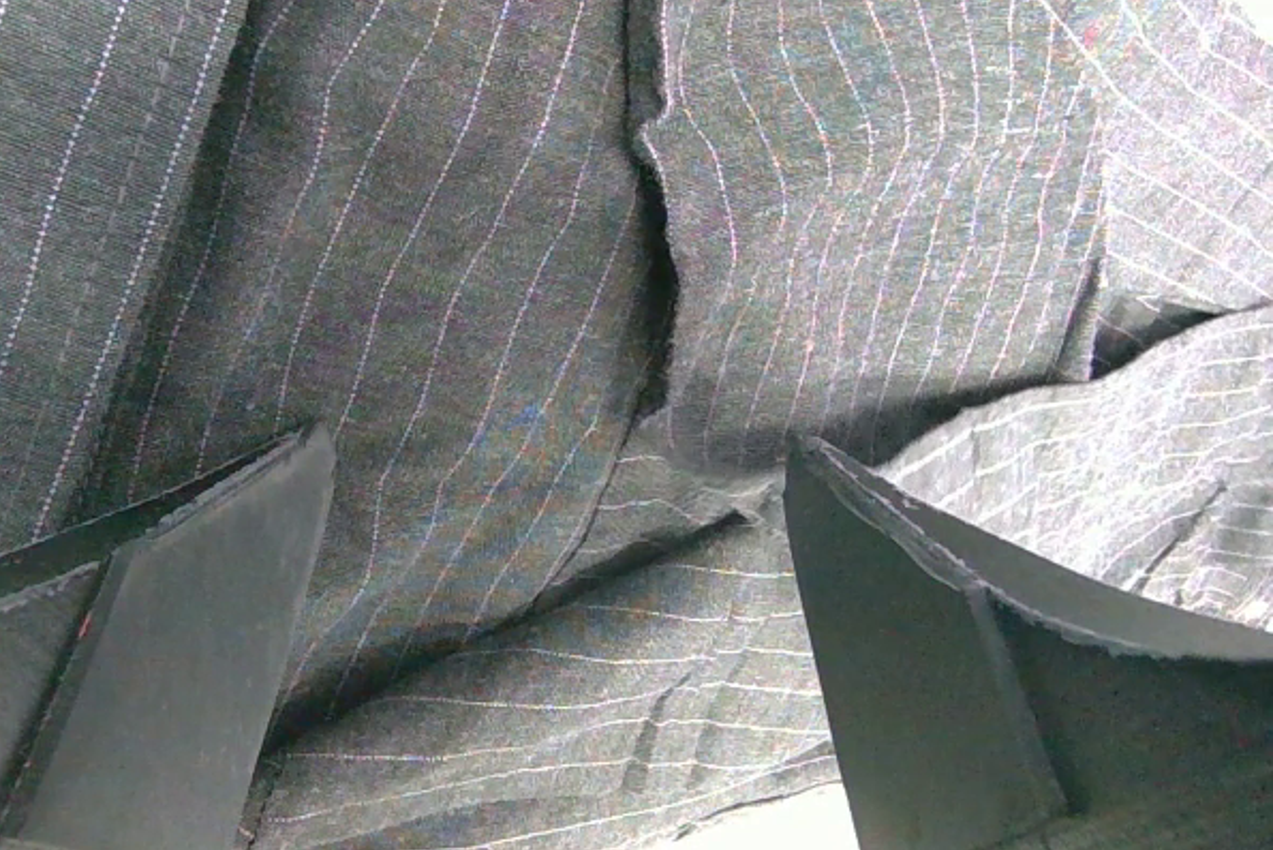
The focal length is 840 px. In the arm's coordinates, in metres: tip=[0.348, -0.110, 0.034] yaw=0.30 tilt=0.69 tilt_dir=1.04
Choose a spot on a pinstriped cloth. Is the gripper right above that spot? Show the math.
Pinstriped cloth: at (561, 163)
Going straight down, the gripper lands at: (523, 422)
Gap right in the image ≈ 0.008 m
Gap up in the image ≈ 0.049 m
Image right, in the arm's axes = (cos(yaw), sin(yaw)) = (cos(0.30), sin(0.30)) = (0.955, 0.296)
Image up, in the arm's axes = (-sin(yaw), cos(yaw)) = (-0.296, 0.955)
Move = gap right × image right + gap up × image up = 0.008 × (0.955, 0.296) + 0.049 × (-0.296, 0.955) = (-0.007, 0.049) m
Goal = tip + move = (0.348, -0.110) + (-0.007, 0.049) = (0.341, -0.061) m
Length of the move = √((-0.007)² + 0.049²) = 0.049 m
Lined up (within 0.02 m)? 0.049 ≥ 0.02, so no
